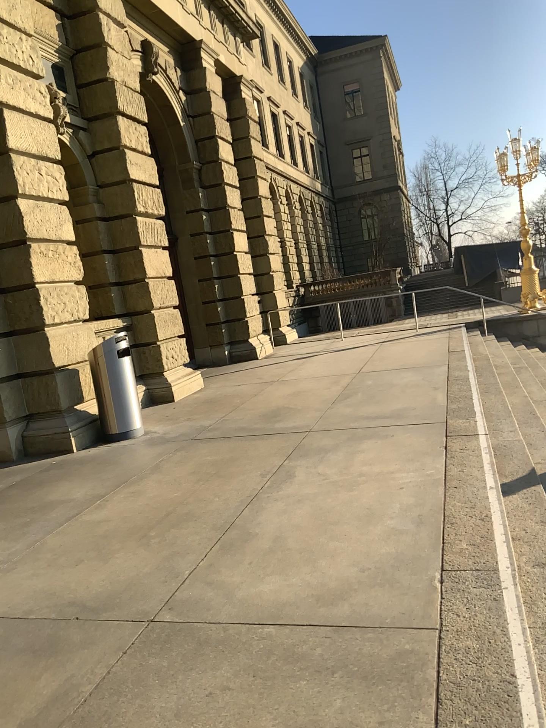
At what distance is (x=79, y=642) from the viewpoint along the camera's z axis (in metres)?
2.84

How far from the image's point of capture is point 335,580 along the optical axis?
3074 mm

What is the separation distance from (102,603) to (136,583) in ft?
0.74

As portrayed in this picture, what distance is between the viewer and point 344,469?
4758 mm

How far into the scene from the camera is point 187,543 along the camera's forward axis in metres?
3.80

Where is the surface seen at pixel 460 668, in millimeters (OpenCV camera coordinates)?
(718, 1186, 2291)

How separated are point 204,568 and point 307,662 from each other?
1.08m

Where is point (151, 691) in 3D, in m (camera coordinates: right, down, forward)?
(-0.48, 1.34, 2.41)

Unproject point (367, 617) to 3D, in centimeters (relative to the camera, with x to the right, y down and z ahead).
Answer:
(43, 117, 271)

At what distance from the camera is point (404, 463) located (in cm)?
470

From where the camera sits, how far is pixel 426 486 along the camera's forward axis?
4.18m

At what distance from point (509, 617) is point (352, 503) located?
5.17 feet

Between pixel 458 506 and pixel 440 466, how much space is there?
80cm

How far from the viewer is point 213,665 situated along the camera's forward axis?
8.28 ft

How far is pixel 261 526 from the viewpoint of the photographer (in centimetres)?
388

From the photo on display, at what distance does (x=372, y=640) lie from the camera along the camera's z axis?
2.54 m
